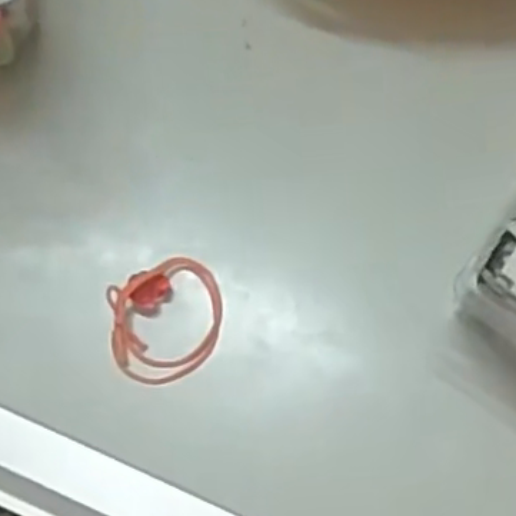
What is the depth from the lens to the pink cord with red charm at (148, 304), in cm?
39.3
